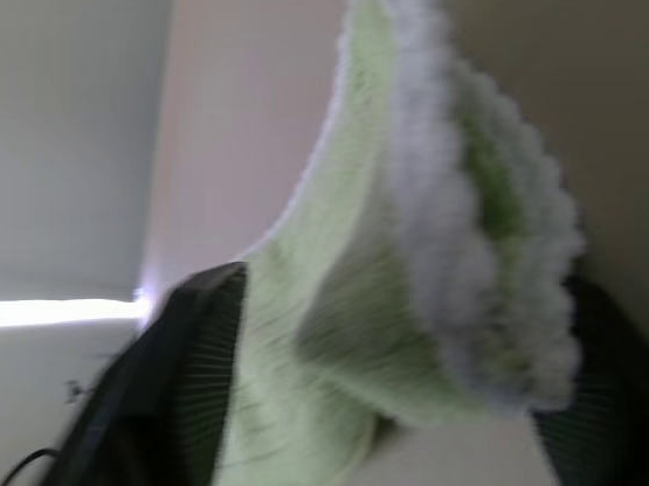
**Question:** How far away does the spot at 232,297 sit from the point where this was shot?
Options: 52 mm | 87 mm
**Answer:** 87 mm

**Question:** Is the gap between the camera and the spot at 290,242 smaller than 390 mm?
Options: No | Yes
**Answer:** Yes

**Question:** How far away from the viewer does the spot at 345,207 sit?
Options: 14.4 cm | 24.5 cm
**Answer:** 14.4 cm

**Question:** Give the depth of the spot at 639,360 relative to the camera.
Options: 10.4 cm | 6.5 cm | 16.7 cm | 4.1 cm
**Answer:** 6.5 cm

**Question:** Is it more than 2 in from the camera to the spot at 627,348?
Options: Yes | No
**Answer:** Yes

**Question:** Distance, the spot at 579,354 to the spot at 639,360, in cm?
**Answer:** 0.8 cm

